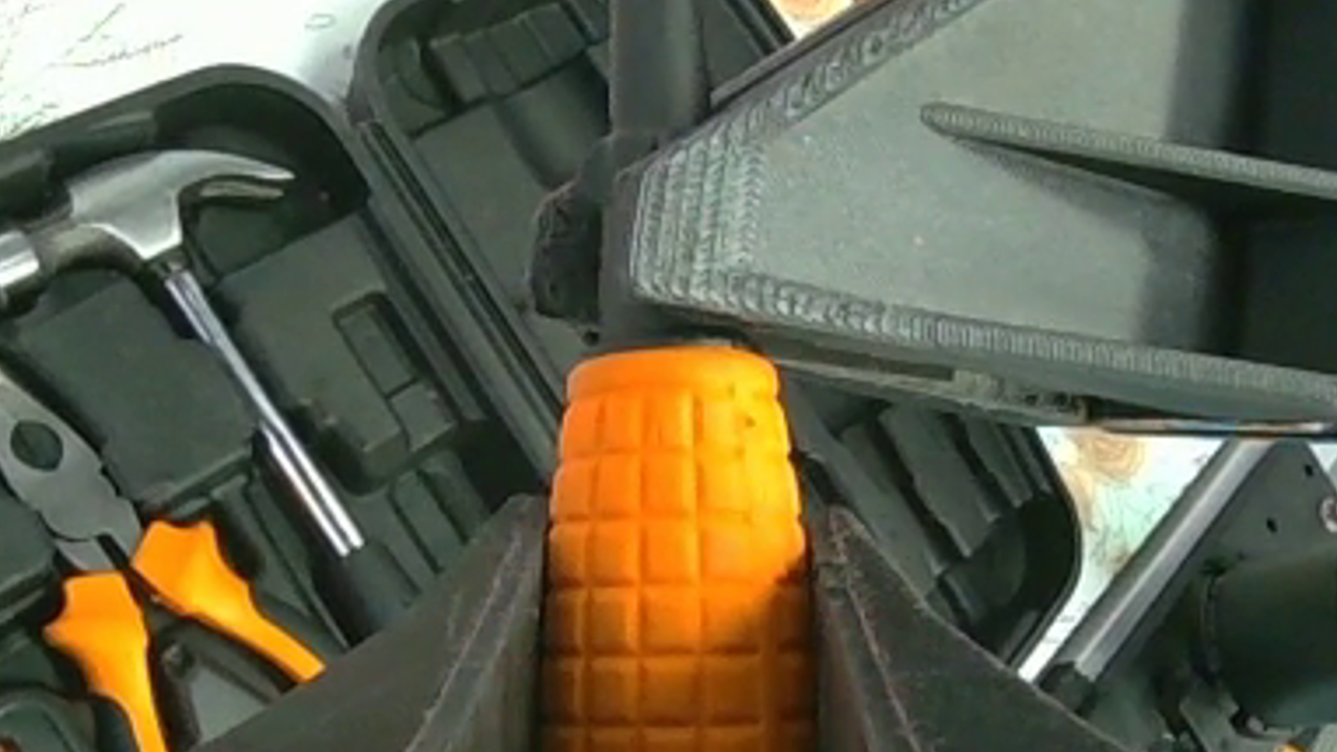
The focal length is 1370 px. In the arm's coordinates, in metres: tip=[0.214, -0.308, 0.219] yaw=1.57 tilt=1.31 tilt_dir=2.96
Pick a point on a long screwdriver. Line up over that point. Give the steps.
Long screwdriver: at (677, 669)
Spot straight below the gripper: (678, 535)
Offset right in the picture ≈ -0.015 m
Offset up in the picture ≈ -0.019 m
Picture right, in the arm's axes = (cos(yaw), sin(yaw)) = (cos(1.57), sin(1.57)) = (0.001, 1.000)
Picture up, in the arm's axes = (-sin(yaw), cos(yaw)) = (-1.000, 0.001)
Move = offset right * picture right + offset up * picture up = -0.015 * (0.001, 1.000) + (-0.019) * (-1.000, 0.001) = (0.019, -0.015) m
Target = tip + move = (0.214, -0.308) + (0.019, -0.015) = (0.233, -0.323) m
Distance to move = sqrt(0.019^2 + (-0.015)^2) = 0.024 m
Already lined up (within 0.02 m)? 0.024 >= 0.02, so no
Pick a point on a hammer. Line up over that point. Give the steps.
Hammer: at (117, 215)
Spot straight below the gripper: (678, 535)
Offset right in the picture ≈ -0.038 m
Offset up in the picture ≈ 0.107 m
Picture right, in the arm's axes = (cos(yaw), sin(yaw)) = (cos(1.57), sin(1.57)) = (0.001, 1.000)
Picture up, in the arm's axes = (-sin(yaw), cos(yaw)) = (-1.000, 0.001)
Move = offset right * picture right + offset up * picture up = -0.038 * (0.001, 1.000) + 0.107 * (-1.000, 0.001) = (-0.107, -0.038) m
Target = tip + move = (0.214, -0.308) + (-0.107, -0.038) = (0.107, -0.346) m
Distance to move = sqrt((-0.107)^2 + (-0.038)^2) = 0.114 m
Already lined up (within 0.02 m)? 0.114 >= 0.02, so no
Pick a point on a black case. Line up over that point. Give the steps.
Black case: at (372, 292)
Spot straight below the gripper: (678, 535)
Offset right in the picture ≈ 0.023 m, ignoring height (the point only appears left of the landing spot because of the viewpoint)
Offset up in the picture ≈ 0.102 m
Picture right, in the arm's axes = (cos(yaw), sin(yaw)) = (cos(1.57), sin(1.57)) = (0.001, 1.000)
Picture up, in the arm's axes = (-sin(yaw), cos(yaw)) = (-1.000, 0.001)
Move = offset right * picture right + offset up * picture up = 0.023 * (0.001, 1.000) + 0.102 * (-1.000, 0.001) = (-0.102, 0.023) m
Target = tip + move = (0.214, -0.308) + (-0.102, 0.023) = (0.112, -0.285) m
Distance to move = sqrt((-0.102)^2 + 0.023^2) = 0.105 m
Already lined up (within 0.02 m)? 0.105 >= 0.02, so no
